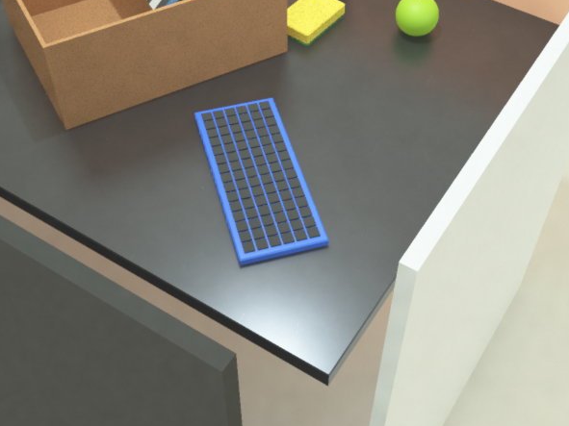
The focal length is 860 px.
the sponge at (313, 16) distance to camera: 1.50 m
the keyboard at (259, 182) to the sponge at (313, 16) straight line: 0.38 m
the surface at (246, 234) depth (from camera): 1.22 m
viewer distance to the keyboard at (259, 182): 1.28 m
sensor-to-surface at (243, 182) distance: 1.28 m
lens-to-surface at (249, 14) distance: 1.38 m
the surface at (107, 103) distance from lens: 1.37 m
camera range to the surface at (95, 301): 0.75 m
